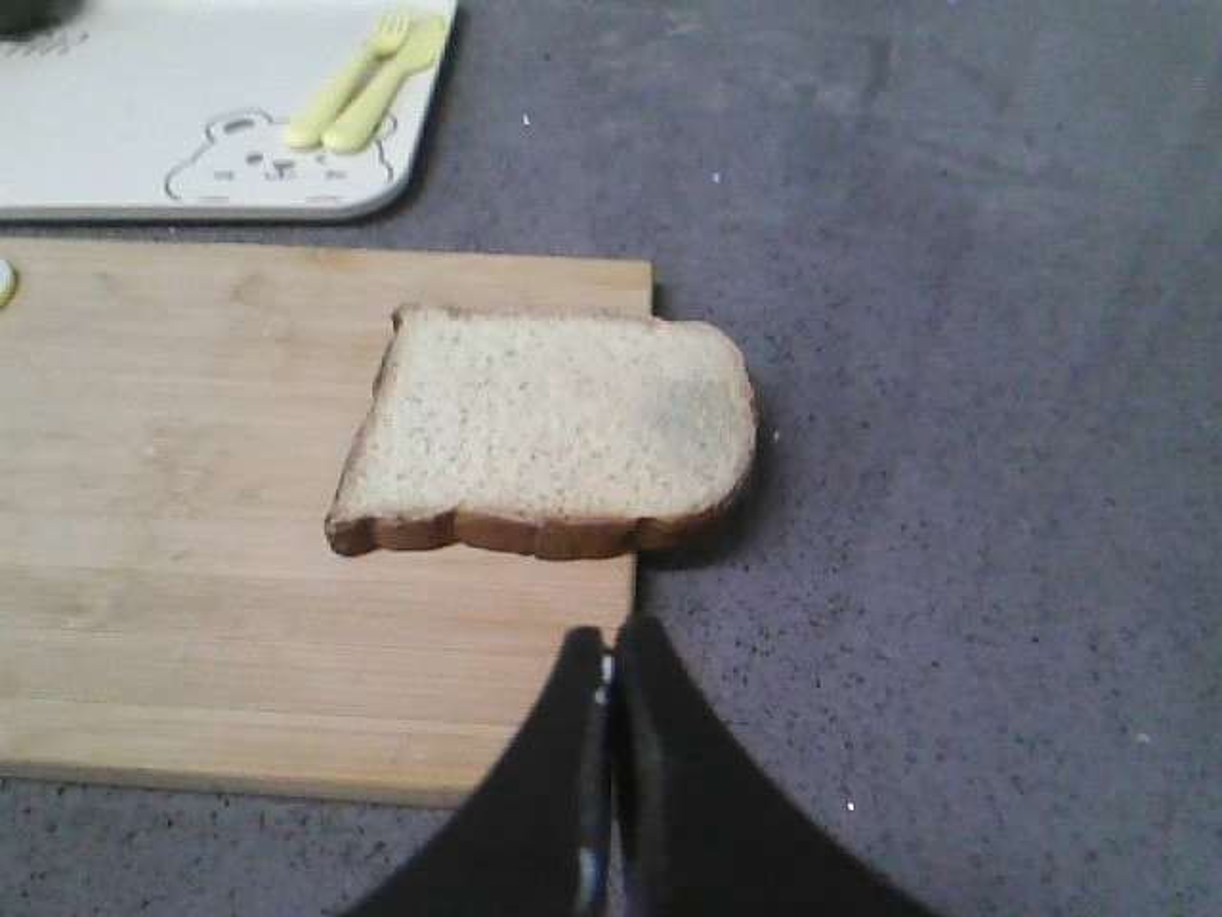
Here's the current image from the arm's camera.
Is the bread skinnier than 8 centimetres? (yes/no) No.
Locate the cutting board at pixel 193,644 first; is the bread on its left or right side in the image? Right.
